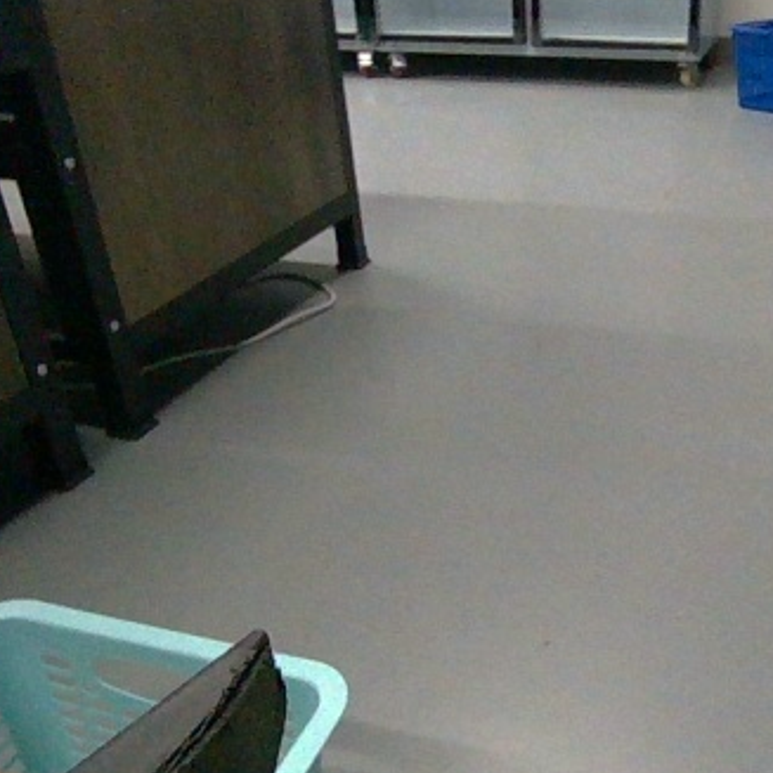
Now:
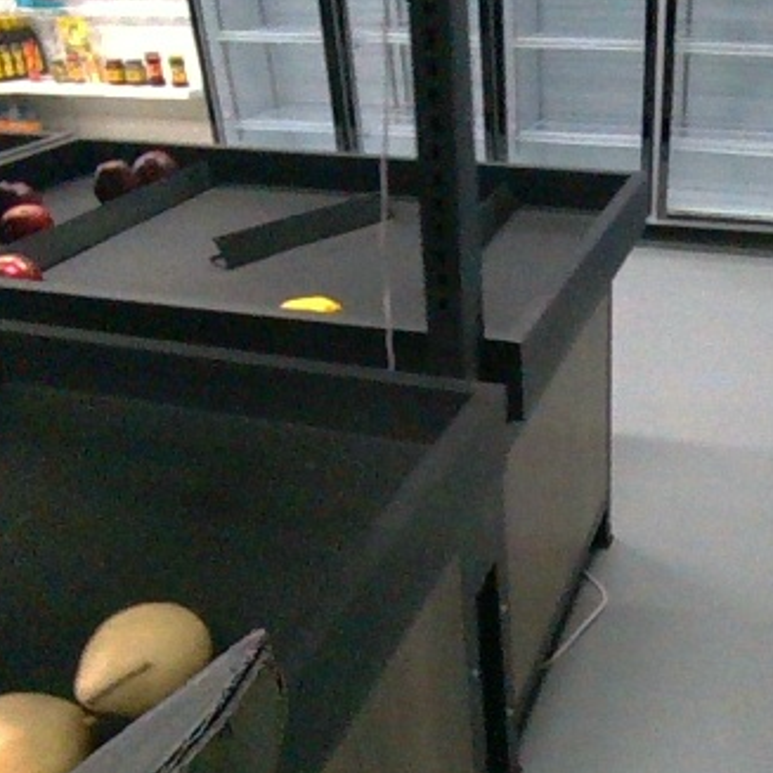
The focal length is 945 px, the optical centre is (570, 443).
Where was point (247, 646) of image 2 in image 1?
on the gripper
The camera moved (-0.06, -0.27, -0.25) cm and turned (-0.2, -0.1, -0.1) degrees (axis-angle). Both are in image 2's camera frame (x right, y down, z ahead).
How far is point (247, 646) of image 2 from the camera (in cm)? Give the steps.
In image 1: it moves with the camera, so can't triangulate
Depth by eye ≈ 9.4 cm
